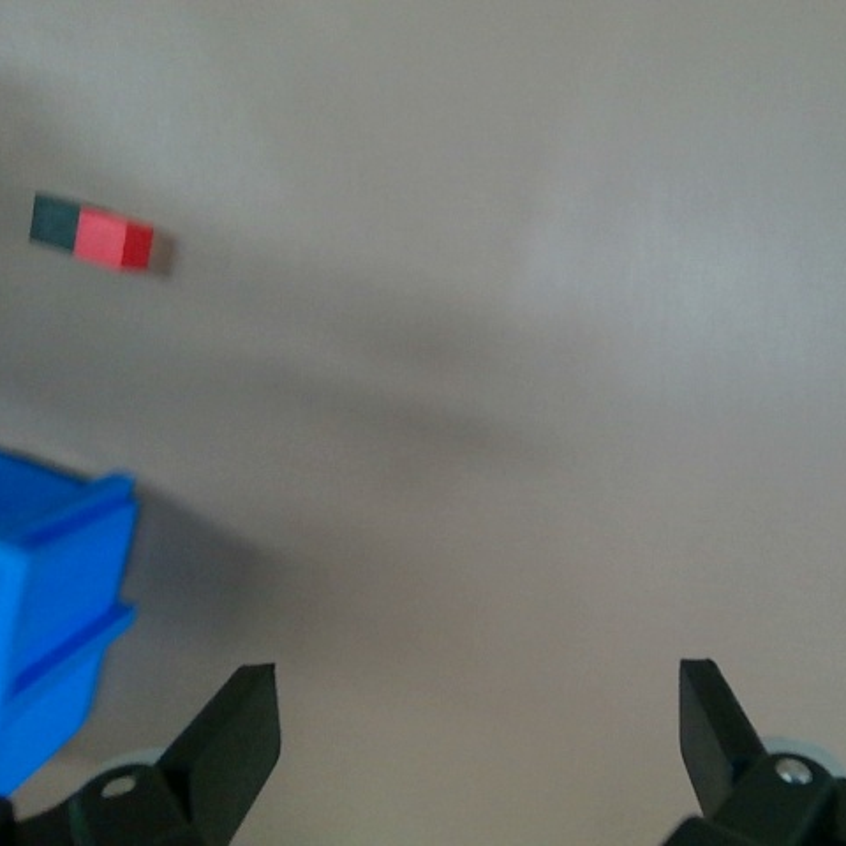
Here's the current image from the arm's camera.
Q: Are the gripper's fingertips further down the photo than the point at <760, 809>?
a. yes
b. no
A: b
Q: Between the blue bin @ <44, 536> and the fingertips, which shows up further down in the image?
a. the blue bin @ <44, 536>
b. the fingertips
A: b
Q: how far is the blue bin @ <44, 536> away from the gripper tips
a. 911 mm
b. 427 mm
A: b
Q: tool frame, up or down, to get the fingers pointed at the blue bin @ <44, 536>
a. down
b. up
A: a
